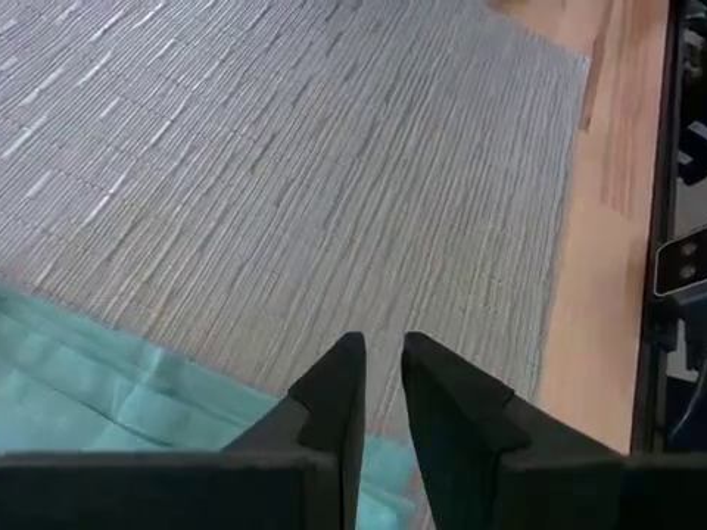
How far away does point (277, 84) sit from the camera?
292 millimetres

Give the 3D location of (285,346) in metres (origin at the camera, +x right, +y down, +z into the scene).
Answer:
(-0.033, 0.039, 0.228)

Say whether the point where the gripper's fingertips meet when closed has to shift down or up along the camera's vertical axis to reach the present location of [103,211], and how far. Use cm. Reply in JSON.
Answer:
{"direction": "up", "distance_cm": 4.6}

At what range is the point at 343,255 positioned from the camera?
260mm

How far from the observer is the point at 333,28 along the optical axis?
0.33m

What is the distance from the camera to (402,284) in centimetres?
26.5

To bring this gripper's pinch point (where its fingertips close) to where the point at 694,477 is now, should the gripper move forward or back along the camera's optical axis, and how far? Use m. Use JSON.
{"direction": "back", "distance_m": 0.074}

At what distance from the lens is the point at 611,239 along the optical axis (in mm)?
336

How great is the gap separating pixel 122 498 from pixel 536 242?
12.18 inches

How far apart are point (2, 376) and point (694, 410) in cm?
32.3

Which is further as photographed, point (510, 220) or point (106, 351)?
point (510, 220)

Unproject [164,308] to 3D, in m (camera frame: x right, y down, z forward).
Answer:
(-0.086, 0.020, 0.214)

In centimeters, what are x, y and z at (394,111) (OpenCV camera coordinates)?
(2.6, -10.1, 31.6)

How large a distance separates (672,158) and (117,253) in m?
0.42

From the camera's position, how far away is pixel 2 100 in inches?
9.04

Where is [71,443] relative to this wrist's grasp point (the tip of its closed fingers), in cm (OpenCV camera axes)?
(-10.7, 4.3, 5.5)

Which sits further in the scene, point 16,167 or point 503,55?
point 503,55

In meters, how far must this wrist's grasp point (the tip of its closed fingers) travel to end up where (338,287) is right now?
0.14

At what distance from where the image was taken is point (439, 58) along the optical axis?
0.35m

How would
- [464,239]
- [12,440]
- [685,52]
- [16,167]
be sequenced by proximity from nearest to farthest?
[12,440] < [16,167] < [464,239] < [685,52]

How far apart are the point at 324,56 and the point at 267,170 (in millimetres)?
104

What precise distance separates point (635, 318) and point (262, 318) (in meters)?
0.24

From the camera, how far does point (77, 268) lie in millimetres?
207

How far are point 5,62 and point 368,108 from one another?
0.20 m

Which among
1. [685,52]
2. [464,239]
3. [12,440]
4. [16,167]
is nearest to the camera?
[12,440]

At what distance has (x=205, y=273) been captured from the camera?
22.8 cm

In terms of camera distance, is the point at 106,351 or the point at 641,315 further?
the point at 641,315
